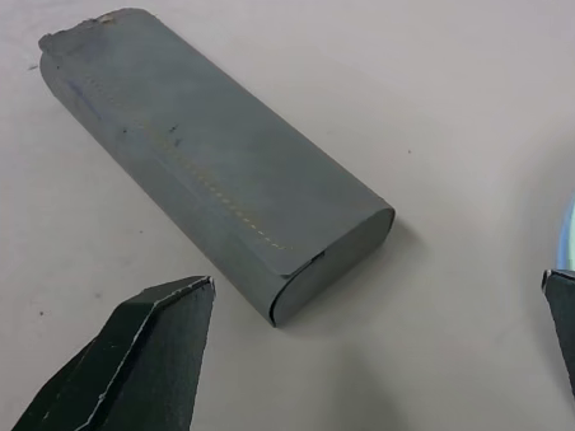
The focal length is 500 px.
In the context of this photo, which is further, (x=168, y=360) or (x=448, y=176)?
(x=448, y=176)

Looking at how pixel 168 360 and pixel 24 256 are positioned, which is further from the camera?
pixel 24 256

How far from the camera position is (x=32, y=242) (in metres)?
0.153

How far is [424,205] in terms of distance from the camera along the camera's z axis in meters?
0.167

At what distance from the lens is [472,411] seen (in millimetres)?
122

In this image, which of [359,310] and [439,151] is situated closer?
[359,310]

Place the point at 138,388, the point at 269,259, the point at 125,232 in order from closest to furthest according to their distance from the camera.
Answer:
the point at 138,388 < the point at 269,259 < the point at 125,232

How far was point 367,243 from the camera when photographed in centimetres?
14.4

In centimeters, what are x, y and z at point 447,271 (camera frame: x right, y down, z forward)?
(4.9, 1.7, 15.1)

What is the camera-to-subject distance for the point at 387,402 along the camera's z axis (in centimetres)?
12.4

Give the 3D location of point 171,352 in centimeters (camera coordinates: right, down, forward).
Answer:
(-1.8, 2.2, 7.9)

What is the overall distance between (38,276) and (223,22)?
13.3 centimetres

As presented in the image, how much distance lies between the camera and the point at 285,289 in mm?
120

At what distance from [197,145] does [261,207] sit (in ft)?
0.098

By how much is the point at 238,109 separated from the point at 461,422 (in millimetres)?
110

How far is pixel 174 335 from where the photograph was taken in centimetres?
8.0

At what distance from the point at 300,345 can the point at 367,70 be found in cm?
12.4

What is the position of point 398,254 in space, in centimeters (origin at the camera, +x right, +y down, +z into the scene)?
(3.5, 1.2, 15.4)

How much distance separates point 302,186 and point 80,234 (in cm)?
7.0

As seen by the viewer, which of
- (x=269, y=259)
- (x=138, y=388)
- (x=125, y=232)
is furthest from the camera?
(x=125, y=232)

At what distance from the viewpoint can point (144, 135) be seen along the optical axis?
14.9 centimetres

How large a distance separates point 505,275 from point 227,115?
0.100 meters

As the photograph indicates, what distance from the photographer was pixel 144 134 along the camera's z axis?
149 millimetres
